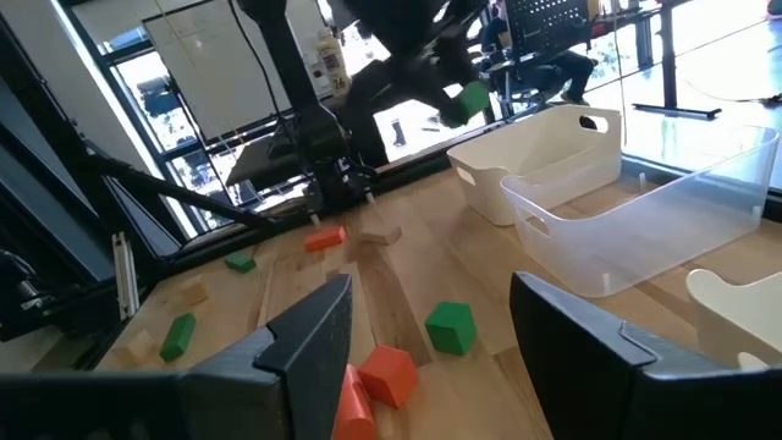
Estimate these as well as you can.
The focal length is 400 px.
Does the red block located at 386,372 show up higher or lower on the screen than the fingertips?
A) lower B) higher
A
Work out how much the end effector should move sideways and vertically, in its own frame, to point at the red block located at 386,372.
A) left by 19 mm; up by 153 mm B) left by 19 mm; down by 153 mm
B
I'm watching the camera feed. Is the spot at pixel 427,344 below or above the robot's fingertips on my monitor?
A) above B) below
B
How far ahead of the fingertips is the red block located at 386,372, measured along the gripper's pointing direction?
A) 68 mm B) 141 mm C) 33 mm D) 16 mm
B
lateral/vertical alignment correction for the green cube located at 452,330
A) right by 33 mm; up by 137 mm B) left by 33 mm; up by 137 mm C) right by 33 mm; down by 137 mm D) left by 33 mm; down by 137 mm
C
